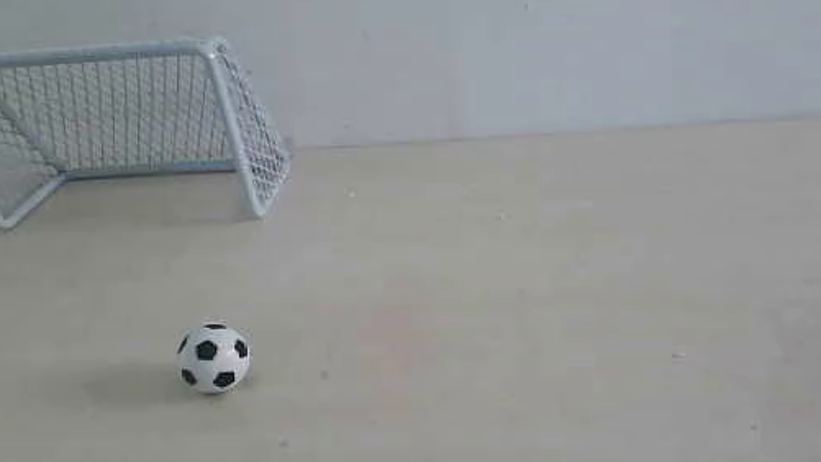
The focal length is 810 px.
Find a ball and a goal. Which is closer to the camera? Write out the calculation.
Ball: at (215, 359), depth ≈ 40.3 cm
Goal: at (130, 108), depth ≈ 62.3 cm
Compare the depths: 40.3 < 62.3
Closer to the camera: ball
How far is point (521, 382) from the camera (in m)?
0.41
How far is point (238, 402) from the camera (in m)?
0.42
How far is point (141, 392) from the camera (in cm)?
43.0
